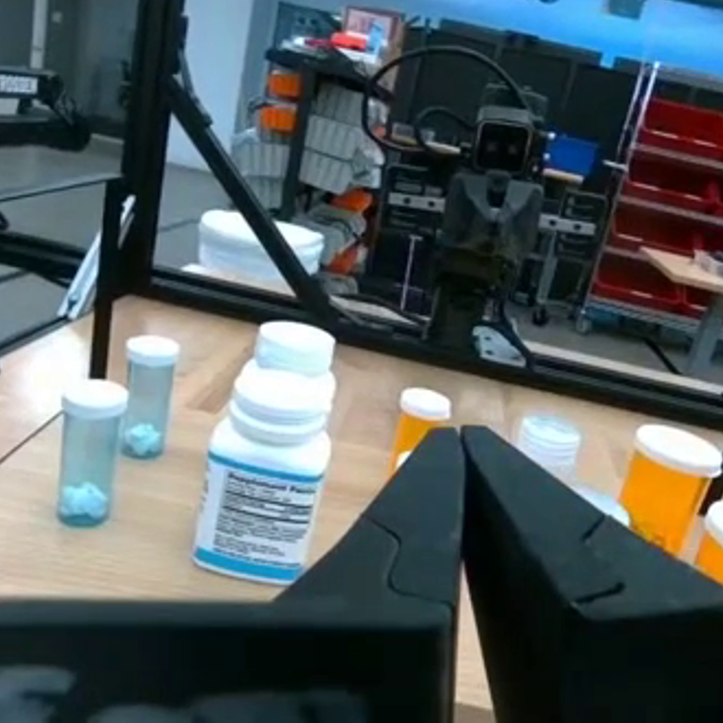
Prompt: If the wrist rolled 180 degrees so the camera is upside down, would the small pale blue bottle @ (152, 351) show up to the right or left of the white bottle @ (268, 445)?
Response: right

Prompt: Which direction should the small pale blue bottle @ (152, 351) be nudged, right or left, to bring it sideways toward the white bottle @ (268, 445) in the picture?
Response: right

